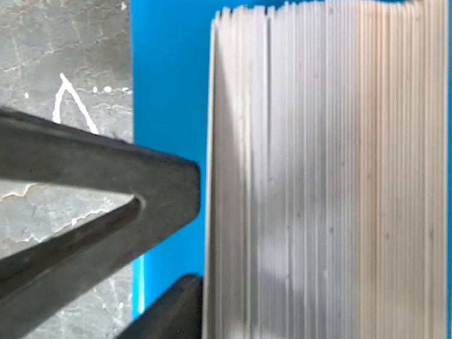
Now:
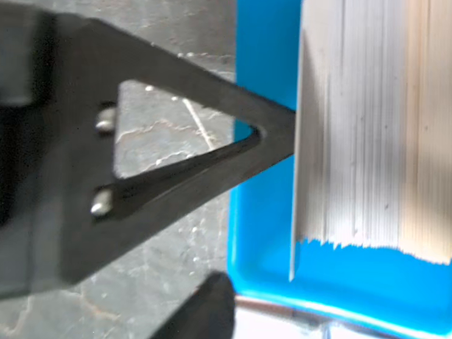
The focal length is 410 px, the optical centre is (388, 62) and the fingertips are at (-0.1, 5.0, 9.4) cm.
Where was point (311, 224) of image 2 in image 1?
out of view
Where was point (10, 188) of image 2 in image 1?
out of view
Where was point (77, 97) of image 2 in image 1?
out of view
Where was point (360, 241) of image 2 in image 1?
out of view
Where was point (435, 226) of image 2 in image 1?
out of view
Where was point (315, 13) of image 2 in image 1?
[231, 62]
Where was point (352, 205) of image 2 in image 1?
[288, 334]
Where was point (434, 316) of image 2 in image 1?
out of view
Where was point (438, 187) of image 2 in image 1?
[404, 319]
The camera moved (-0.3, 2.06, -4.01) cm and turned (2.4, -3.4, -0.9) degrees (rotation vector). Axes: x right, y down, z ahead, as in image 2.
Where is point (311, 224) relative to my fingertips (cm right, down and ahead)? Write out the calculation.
Match in image 1: out of view, so can't triangulate
Depth ≈ 13.9 cm
Right of the camera ≈ -2.6 cm
Down from the camera ≈ 5.1 cm
Offset = (right, down, depth) - fingertips = (-2.6, 5.1, 13.9) - (-0.1, 5.0, 9.4) = (-2.5, 0.1, 4.5) cm
Between the fingers? no
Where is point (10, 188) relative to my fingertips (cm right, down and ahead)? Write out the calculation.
Match in image 1: out of view, so can't triangulate
Depth ≈ 9.8 cm
Right of the camera ≈ -9.1 cm
Down from the camera ≈ 2.8 cm
Offset = (right, down, depth) - fingertips = (-9.1, 2.8, 9.8) - (-0.1, 5.0, 9.4) = (-9.0, -2.2, 0.4) cm
Between the fingers? no
